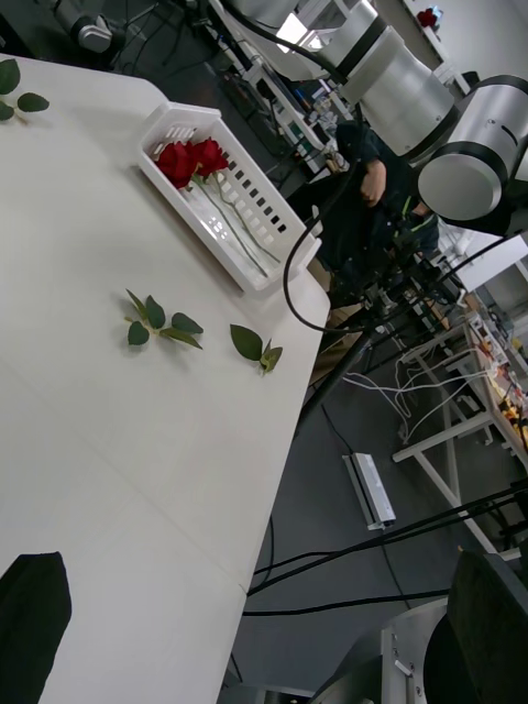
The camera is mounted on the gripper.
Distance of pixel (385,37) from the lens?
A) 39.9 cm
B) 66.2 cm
A) 39.9 cm
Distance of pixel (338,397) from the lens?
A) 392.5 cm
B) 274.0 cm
B) 274.0 cm
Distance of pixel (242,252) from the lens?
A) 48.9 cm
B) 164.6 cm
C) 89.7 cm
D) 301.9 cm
C) 89.7 cm
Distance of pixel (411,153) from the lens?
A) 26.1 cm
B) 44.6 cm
B) 44.6 cm
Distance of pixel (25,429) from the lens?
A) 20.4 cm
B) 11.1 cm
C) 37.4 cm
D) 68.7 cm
C) 37.4 cm
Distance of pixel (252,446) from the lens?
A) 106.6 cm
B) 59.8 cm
B) 59.8 cm
